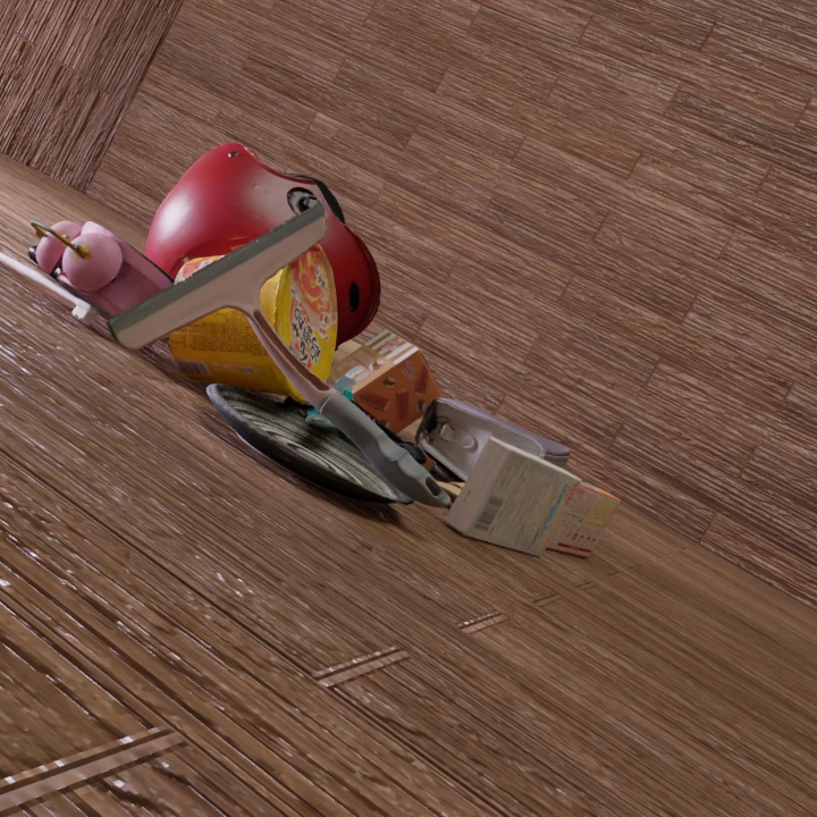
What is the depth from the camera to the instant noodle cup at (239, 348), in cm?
89.9
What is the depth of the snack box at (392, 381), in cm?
121.4
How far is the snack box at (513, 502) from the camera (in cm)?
93.6
